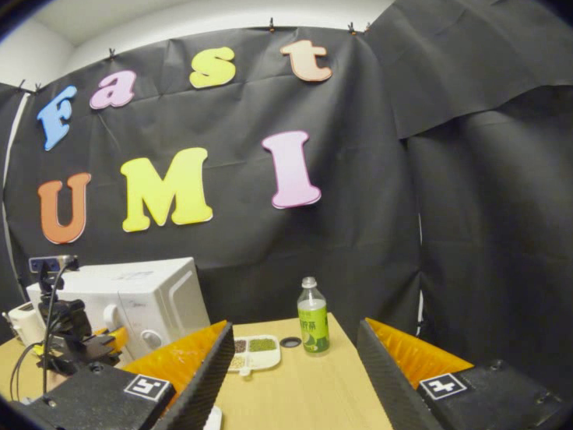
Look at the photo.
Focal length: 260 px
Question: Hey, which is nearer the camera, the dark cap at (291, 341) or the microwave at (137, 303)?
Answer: the microwave

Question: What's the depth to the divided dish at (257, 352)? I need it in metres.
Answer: 0.501m

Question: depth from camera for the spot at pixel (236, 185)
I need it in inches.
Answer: 31.4in

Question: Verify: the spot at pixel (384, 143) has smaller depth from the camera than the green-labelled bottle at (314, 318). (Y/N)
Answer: N

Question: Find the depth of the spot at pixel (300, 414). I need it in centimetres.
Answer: 28.2cm

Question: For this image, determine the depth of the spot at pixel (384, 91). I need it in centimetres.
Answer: 82.2cm

